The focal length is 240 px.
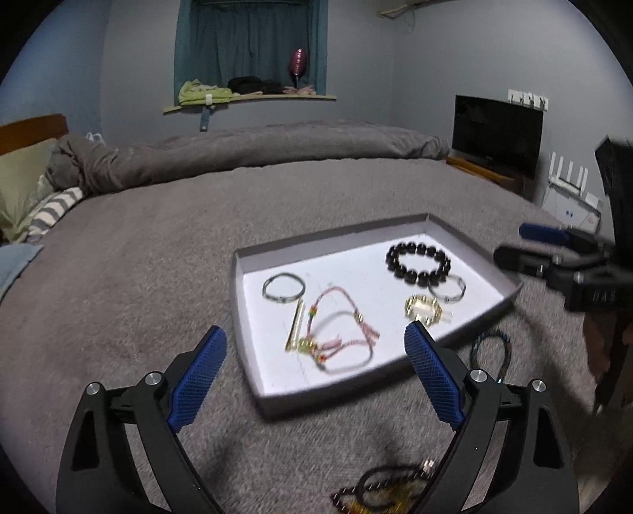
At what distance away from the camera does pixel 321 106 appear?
6.568 ft

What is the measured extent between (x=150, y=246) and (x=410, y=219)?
0.417m

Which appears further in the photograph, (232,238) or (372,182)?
(372,182)

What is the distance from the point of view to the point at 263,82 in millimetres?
1804

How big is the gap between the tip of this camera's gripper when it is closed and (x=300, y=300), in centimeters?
11.9

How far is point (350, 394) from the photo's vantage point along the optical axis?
0.157 metres

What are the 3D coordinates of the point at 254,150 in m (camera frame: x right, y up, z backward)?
(-0.206, 0.367, -0.729)

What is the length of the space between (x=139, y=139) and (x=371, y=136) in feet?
6.520

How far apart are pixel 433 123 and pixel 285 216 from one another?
6.873 ft

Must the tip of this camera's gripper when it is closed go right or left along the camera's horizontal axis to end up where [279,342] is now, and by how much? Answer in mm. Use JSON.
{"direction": "left", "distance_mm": 32}

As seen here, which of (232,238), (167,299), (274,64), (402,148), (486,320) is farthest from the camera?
(274,64)

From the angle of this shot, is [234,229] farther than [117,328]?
Yes

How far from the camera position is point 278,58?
200.1 cm

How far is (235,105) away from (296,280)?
6.995ft

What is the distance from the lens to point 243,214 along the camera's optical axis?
1.410 ft

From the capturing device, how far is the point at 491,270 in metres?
0.249

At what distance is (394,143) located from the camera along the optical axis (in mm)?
874

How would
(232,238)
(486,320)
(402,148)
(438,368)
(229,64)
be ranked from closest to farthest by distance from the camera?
1. (438,368)
2. (486,320)
3. (232,238)
4. (402,148)
5. (229,64)

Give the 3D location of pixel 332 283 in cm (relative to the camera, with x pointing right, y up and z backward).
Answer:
(1.7, -2.5, -27.0)

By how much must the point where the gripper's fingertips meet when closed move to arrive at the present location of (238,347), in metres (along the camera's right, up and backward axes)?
(-0.056, -0.027, -0.031)

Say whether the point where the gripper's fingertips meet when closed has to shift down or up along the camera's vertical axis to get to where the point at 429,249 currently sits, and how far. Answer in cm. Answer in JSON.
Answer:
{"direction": "up", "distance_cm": 5.1}

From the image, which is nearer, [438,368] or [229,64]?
[438,368]

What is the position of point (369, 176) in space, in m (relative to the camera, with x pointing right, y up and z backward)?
(0.147, 0.237, -0.641)

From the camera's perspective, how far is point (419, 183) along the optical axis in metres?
0.614

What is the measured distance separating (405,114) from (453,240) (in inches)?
94.66

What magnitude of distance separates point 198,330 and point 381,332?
6.83 inches

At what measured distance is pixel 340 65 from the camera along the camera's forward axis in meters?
1.796
